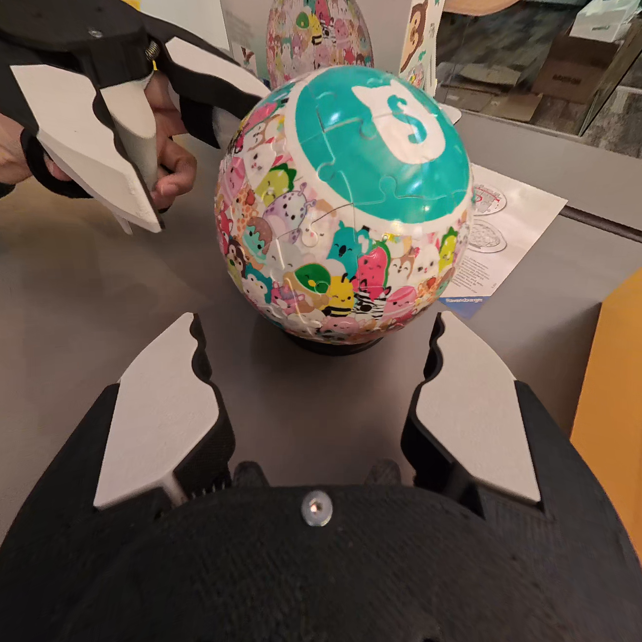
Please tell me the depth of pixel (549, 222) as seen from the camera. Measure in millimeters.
Pixel (549, 222) sits about 257 millimeters away.
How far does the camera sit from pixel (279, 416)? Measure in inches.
6.3 inches or so.
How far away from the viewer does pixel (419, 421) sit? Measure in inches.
2.8 inches from the camera.
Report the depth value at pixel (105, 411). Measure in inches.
Around 2.9 inches.
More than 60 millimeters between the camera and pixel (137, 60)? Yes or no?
yes
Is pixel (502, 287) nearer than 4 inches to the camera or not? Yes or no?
no
